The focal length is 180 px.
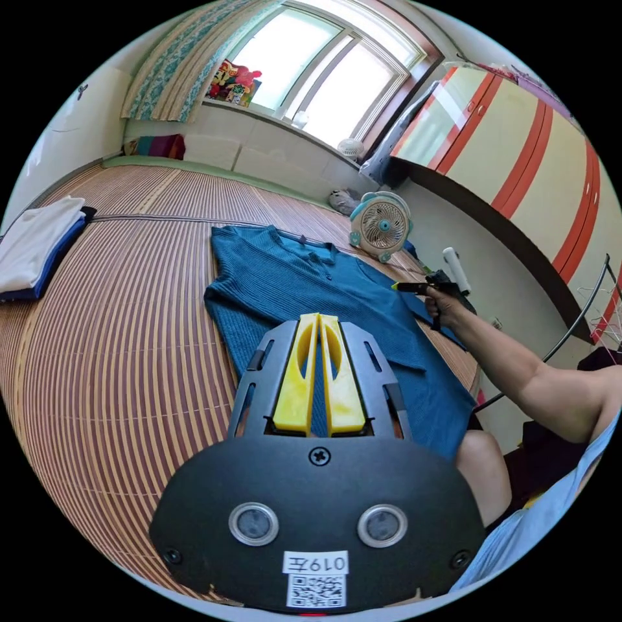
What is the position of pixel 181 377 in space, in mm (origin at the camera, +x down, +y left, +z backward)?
(70, 154, -174)

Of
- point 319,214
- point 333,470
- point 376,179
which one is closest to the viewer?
point 333,470

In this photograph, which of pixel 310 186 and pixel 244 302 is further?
pixel 310 186

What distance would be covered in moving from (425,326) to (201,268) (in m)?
0.701

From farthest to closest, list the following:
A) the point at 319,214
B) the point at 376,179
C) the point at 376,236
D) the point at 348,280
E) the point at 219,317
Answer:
the point at 376,179, the point at 319,214, the point at 376,236, the point at 348,280, the point at 219,317

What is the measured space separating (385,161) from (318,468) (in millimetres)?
1892

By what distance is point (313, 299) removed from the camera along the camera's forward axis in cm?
38.5

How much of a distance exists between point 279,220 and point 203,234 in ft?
1.205

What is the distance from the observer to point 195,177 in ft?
2.240

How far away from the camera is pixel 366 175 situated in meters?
1.309

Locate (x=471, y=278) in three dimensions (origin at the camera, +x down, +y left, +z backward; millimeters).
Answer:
(-333, -1359, -1215)

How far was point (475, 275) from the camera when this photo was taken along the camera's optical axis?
3.878 feet

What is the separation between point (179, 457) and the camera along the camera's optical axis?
4.72 inches

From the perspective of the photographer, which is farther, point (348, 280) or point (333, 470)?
point (348, 280)

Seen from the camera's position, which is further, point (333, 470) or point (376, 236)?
point (376, 236)

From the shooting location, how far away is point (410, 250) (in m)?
1.466

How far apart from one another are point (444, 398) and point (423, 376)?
97 mm

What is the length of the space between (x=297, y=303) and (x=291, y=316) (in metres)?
0.043

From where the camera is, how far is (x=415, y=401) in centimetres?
34.1

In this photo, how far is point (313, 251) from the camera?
0.570m

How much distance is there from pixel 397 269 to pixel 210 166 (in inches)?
59.40

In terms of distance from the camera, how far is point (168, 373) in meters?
0.168

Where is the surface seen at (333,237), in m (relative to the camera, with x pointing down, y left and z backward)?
(-0.389, -0.095, -0.848)
